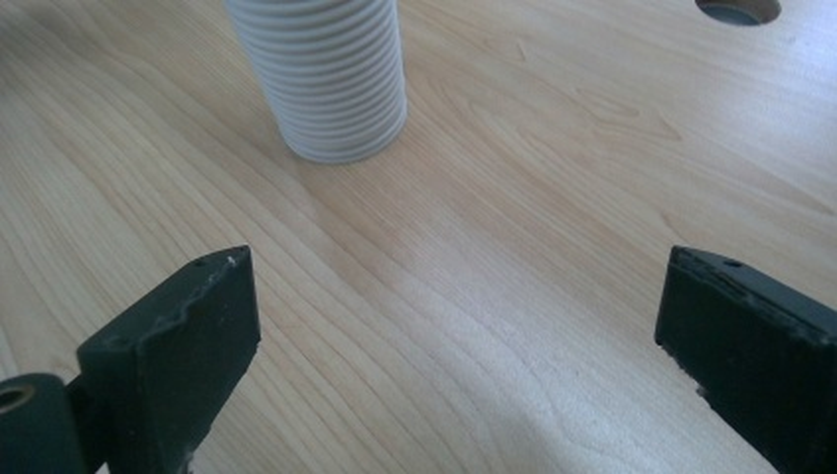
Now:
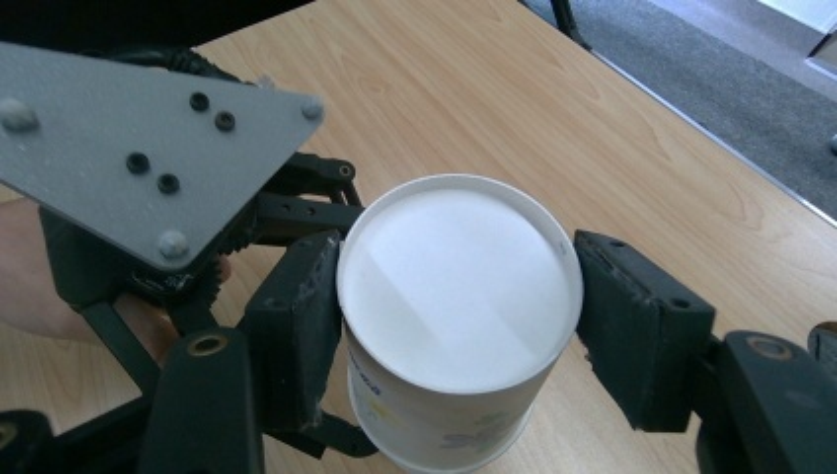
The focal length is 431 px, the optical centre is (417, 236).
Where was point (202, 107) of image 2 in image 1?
out of view
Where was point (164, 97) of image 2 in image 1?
out of view
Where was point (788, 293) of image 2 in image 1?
out of view
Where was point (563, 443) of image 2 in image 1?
[478, 110]
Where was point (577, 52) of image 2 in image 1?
out of view
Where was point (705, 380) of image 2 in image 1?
on the gripper
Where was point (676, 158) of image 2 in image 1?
out of view
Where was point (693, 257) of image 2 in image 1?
out of view
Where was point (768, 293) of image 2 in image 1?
out of view
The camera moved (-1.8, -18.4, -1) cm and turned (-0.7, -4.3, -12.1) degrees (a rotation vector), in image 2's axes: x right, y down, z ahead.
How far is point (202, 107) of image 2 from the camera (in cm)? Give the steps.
Same point in image 1: out of view, so can't triangulate
Depth by eye ≈ 11.0 cm
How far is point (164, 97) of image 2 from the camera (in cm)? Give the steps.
Same point in image 1: out of view, so can't triangulate
Depth by eye ≈ 10.7 cm
